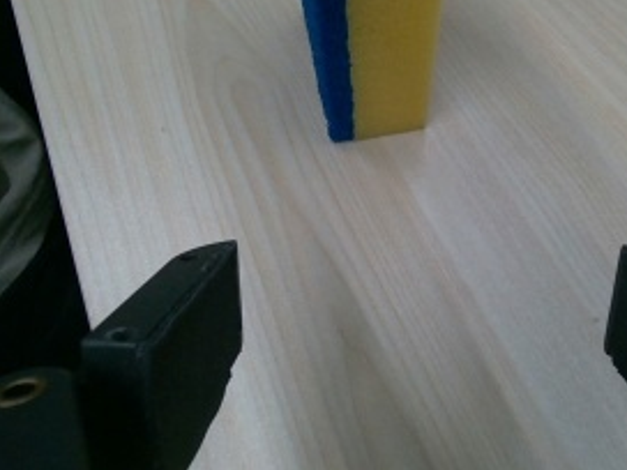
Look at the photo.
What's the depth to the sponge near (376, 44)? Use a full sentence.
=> The camera is separated from the sponge near (376, 44) by 143 mm.
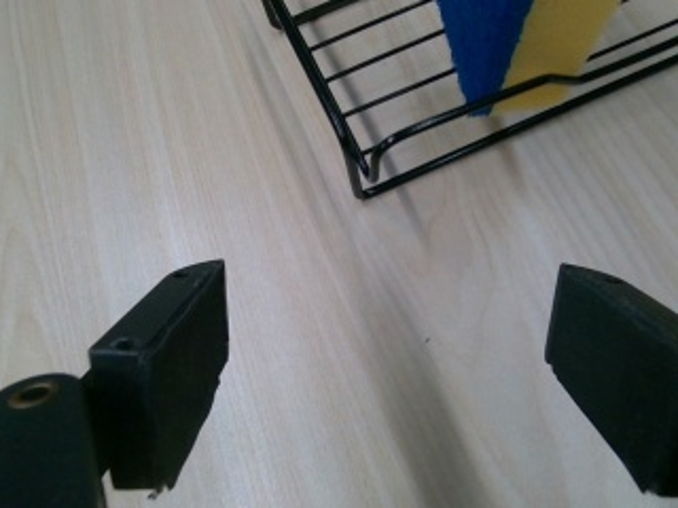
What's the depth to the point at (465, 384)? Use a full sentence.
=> The camera is separated from the point at (465, 384) by 165 mm.
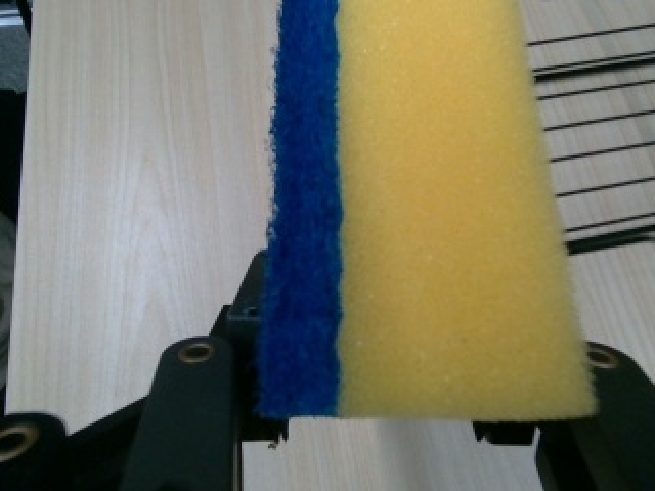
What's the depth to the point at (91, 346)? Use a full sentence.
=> The camera is separated from the point at (91, 346) by 215 mm.
